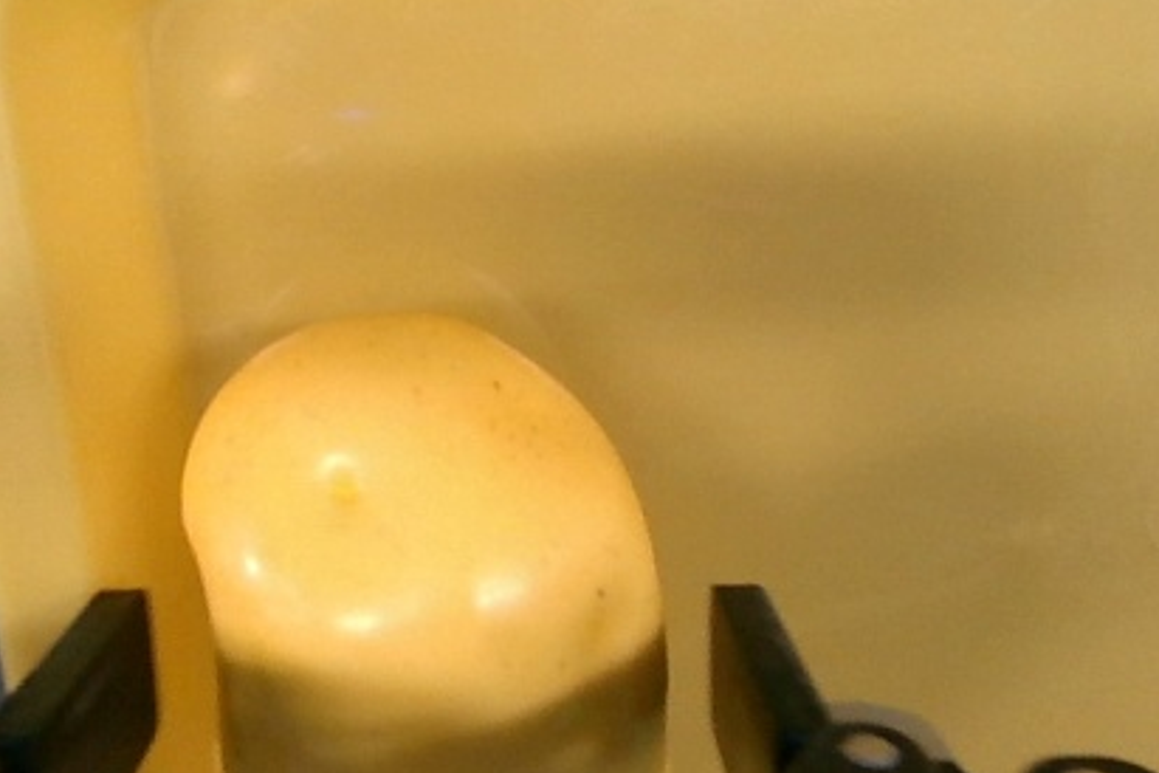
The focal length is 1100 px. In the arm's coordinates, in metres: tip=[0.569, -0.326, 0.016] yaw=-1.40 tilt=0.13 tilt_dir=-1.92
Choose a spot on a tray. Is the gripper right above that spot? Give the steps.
Tray: pixel (884, 88)
Spot straight below the gripper: (433, 671)
Gap right in the image ≈ 0.073 m
Gap up in the image ≈ 0.085 m
Image right, in the arm's axes = (cos(yaw), sin(yaw)) = (cos(-1.40), sin(-1.40)) = (0.170, -0.985)
Image up, in the arm's axes = (-sin(yaw), cos(yaw)) = (0.985, 0.170)
Move = gap right × image right + gap up × image up = 0.073 × (0.170, -0.985) + 0.085 × (0.985, 0.170) = (0.096, -0.057) m
Goal = tip + move = (0.569, -0.326) + (0.096, -0.057) = (0.665, -0.383) m
Distance to move = √(0.096² + (-0.057)²) = 0.112 m
Lined up (within 0.02 m)? 0.112 ≥ 0.02, so no
